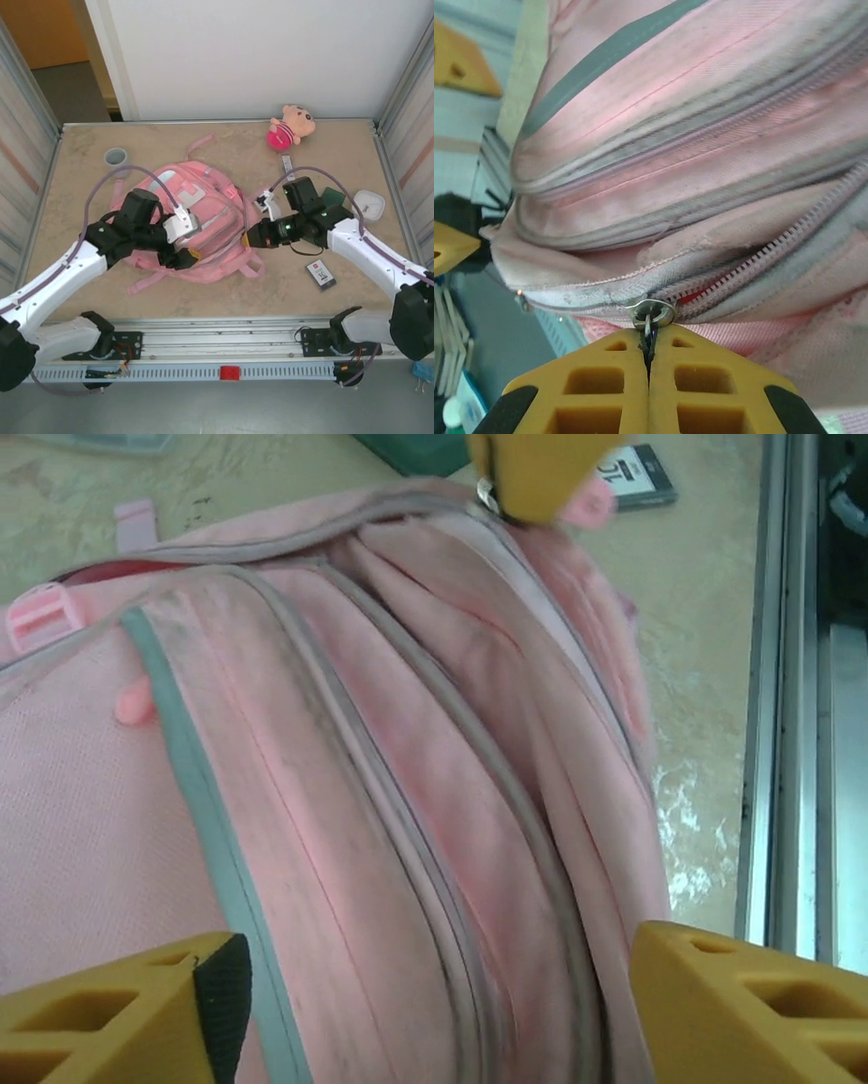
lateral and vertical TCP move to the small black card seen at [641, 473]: 140mm right, 88mm up
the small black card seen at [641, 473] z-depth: 368mm
